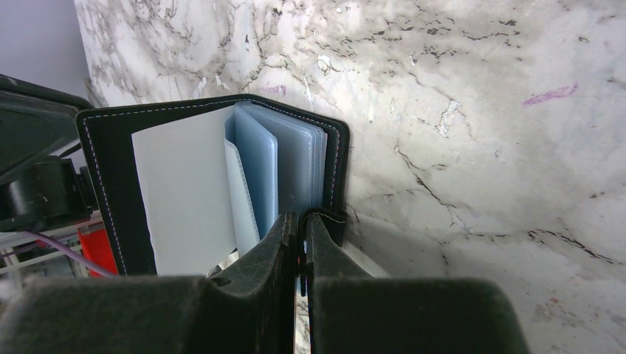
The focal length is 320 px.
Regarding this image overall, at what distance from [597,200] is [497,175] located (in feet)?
0.08

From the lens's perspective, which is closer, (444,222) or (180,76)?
(444,222)

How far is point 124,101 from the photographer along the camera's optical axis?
420mm

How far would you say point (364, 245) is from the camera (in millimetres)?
145

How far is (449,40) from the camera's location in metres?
0.10

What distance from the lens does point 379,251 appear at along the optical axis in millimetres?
139

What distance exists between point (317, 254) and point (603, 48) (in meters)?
0.08

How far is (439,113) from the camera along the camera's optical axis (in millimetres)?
103

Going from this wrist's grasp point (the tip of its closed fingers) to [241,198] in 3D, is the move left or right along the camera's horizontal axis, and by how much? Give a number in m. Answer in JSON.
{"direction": "left", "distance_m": 0.034}

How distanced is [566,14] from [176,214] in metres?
0.17

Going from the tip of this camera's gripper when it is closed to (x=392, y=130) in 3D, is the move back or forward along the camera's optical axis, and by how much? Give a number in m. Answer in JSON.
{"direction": "back", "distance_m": 0.031}

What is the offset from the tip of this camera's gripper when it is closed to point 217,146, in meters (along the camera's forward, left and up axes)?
(0.019, 0.046, 0.036)

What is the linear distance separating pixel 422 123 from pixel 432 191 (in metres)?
0.02

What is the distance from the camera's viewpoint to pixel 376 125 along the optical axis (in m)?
0.12

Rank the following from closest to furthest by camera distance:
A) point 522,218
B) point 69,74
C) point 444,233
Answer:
point 522,218
point 444,233
point 69,74

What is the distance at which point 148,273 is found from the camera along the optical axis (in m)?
0.17

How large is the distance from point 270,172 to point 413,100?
74 millimetres

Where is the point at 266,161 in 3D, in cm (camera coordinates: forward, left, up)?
(15.2, 2.3, 0.8)

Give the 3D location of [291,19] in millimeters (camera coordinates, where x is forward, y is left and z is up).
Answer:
(142, 10, 71)

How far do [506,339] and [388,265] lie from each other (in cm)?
11.0

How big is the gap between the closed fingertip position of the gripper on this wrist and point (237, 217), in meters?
0.06

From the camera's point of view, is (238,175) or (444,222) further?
(238,175)

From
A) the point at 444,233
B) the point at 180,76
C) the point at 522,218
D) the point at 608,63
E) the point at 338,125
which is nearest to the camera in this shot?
the point at 608,63

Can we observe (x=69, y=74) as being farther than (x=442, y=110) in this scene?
Yes

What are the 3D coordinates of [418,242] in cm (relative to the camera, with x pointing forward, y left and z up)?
(12.2, -4.0, -2.4)

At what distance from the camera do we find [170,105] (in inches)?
6.05

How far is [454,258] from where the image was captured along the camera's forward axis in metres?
0.11
